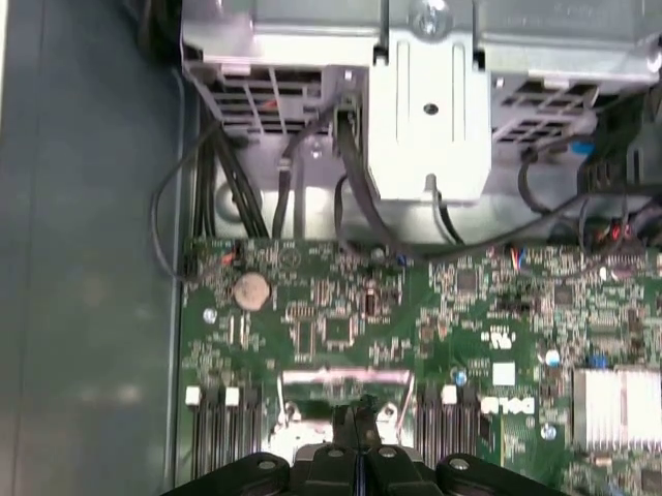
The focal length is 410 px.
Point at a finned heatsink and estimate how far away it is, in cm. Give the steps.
Location: (610, 402)
Edges: (617, 370), (617, 447)
Size in the image = 447 − 370 = 77 px
True size ≈ 4.4 cm
Distance from the camera = focal length × true size ÷ size in the image = 410 × 4.4 ÷ 77 = 23.4 cm
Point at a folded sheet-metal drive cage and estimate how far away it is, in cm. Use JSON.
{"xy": [430, 103], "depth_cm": 16.0}
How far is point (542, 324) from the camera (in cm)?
24.0
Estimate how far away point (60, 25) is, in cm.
12.8
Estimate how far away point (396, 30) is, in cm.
16.1
